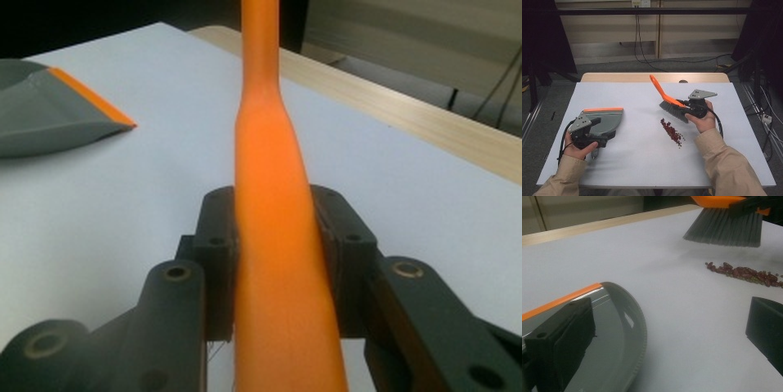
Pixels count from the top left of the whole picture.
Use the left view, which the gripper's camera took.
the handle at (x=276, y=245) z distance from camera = 8.2 centimeters
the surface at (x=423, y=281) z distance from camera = 6.7 centimeters
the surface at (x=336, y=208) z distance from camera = 9.2 centimeters
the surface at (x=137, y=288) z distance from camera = 18.4 centimeters
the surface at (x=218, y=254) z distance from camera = 7.4 centimeters
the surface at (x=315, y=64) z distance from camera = 45.6 centimeters
